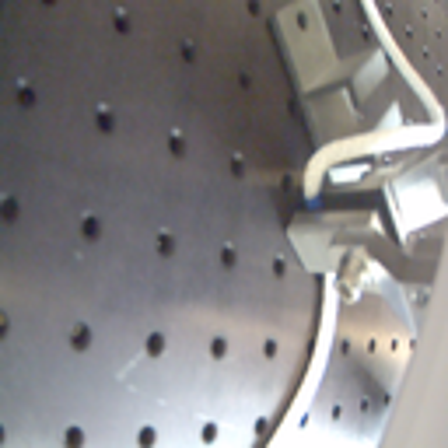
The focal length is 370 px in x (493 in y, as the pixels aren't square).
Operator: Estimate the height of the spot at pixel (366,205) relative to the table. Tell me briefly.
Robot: It's 34 mm up.
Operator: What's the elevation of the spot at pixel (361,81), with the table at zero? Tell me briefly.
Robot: It's 28 mm up.
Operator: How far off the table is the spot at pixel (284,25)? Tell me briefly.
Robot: Its height is 0 mm.
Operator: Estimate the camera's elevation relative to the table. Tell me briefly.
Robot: The camera is at 107 mm.
